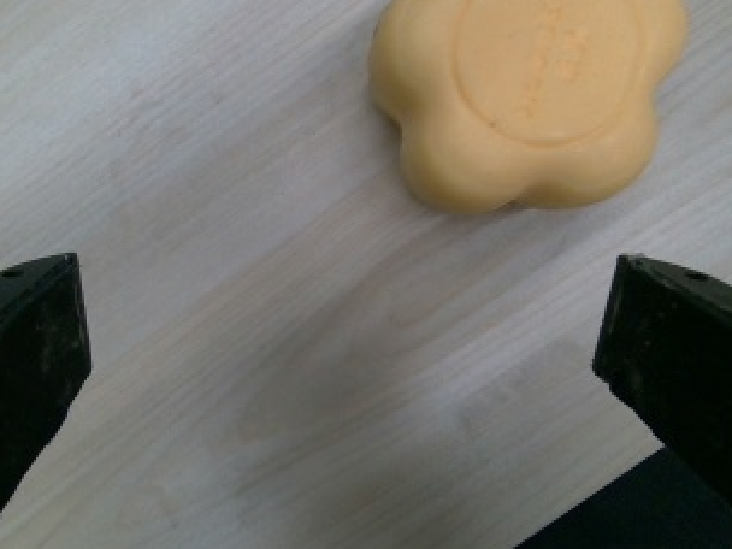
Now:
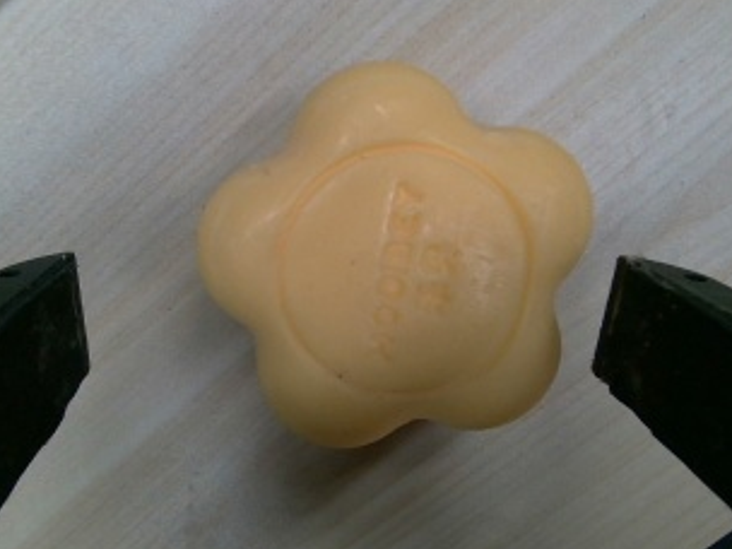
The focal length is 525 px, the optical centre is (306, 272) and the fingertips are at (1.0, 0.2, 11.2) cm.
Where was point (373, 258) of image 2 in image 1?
[526, 35]
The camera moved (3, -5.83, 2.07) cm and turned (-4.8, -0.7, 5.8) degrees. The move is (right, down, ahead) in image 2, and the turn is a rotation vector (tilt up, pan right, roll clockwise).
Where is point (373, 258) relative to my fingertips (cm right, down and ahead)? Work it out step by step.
Match in image 1: (526, 35)
Lens distortion: small
Corrected for the turn = (526, 35) rotated by (4.8, 0.7, -5.8) degrees = (515, -44)
Disparity in y = -44 - 258 = -302 px
Pixels from centre = -44 - 272 = -316 px
Depth = (focal length * move down - pixels from centre * move ahead) / disparity = (525 * (-5.83) - (-316) * 2.07) / (-302) = (-3060.75 - (-654.12)) / (-302) = -2406.63 / (-302) = 8.0 cm
Right of the camera = (x - centre x) * depth / focal length = (373 - 306) * 8.0 / 525 = 1.0 cm
Down from the camera = (y - centre y) * depth / focal length = (258 - 272) * 8.0 / 525 = -0.2 cm
Offset = (right, down, depth) - fingertips = (1.0, -0.2, 8.0) - (1.0, 0.2, 11.2) = (0.0, -0.4, -3.2) cm
Between the fingers? maybe
